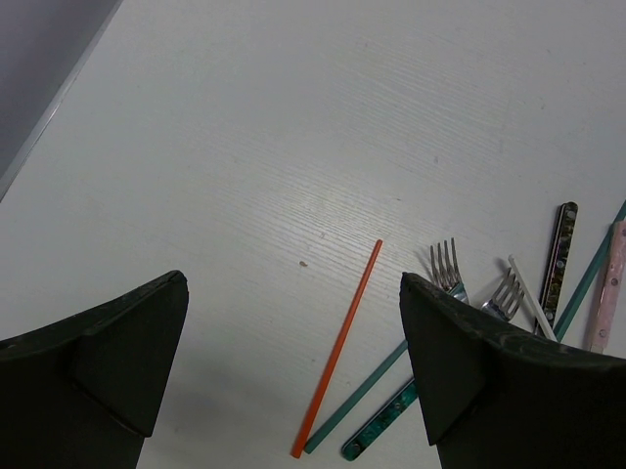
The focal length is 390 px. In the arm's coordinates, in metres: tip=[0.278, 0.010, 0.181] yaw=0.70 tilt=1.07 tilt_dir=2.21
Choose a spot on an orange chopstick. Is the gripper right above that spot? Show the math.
Orange chopstick: at (316, 403)
Where the gripper would land: (278, 295)
Gap right in the image ≈ 0.031 m
Gap up in the image ≈ -0.085 m
Image right, in the arm's axes = (cos(yaw), sin(yaw)) = (cos(0.70), sin(0.70)) = (0.765, 0.644)
Image up, in the arm's axes = (-sin(yaw), cos(yaw)) = (-0.644, 0.765)
Move = gap right · image right + gap up · image up = 0.031 · (0.765, 0.644) + (-0.085) · (-0.644, 0.765) = (0.078, -0.045) m
Target = tip + move = (0.278, 0.010) + (0.078, -0.045) = (0.356, -0.035) m
Distance to move = √(0.078² + (-0.045)²) = 0.090 m
Lined up (within 0.02 m)? 0.090 ≥ 0.02, so no
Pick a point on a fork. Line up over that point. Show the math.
Fork: at (503, 305)
Where the gripper would land: (278, 295)
Gap right in the image ≈ 0.193 m
Gap up in the image ≈ -0.007 m
Image right, in the arm's axes = (cos(yaw), sin(yaw)) = (cos(0.70), sin(0.70)) = (0.765, 0.644)
Image up, in the arm's axes = (-sin(yaw), cos(yaw)) = (-0.644, 0.765)
Move = gap right · image right + gap up · image up = 0.193 · (0.765, 0.644) + (-0.007) · (-0.644, 0.765) = (0.152, 0.119) m
Target = tip + move = (0.278, 0.010) + (0.152, 0.119) = (0.430, 0.129) m
Distance to move = √(0.152² + 0.119²) = 0.193 m
Lined up to begin with (within 0.02 m)? 0.193 ≥ 0.02, so no
